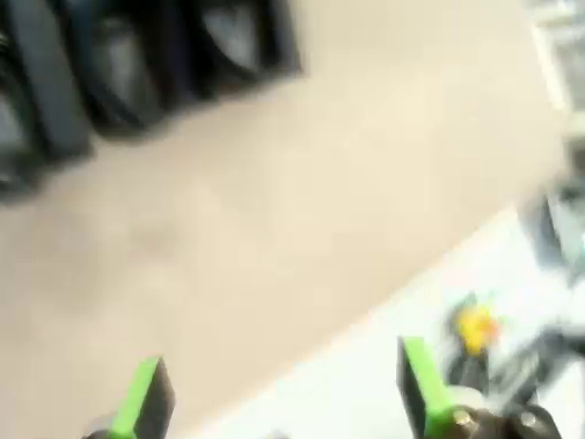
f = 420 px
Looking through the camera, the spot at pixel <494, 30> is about 69cm away.
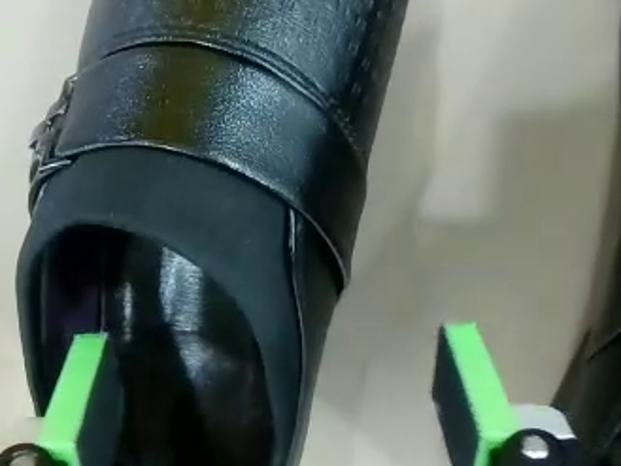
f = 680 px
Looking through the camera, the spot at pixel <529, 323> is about 22cm away.
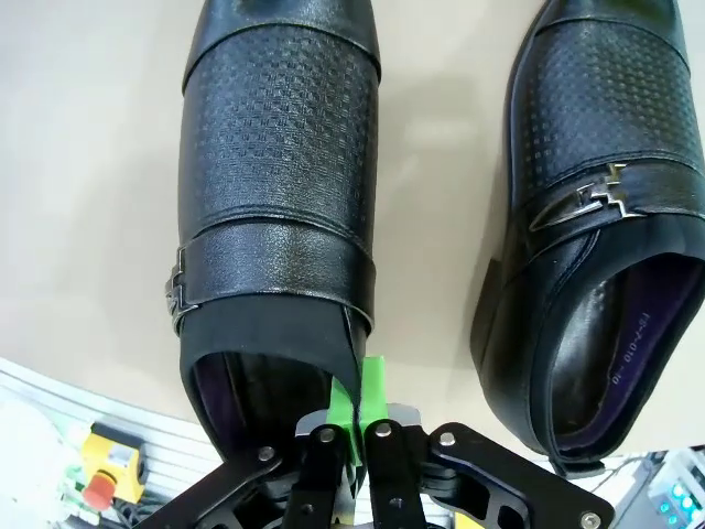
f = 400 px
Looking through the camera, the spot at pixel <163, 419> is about 42cm away.
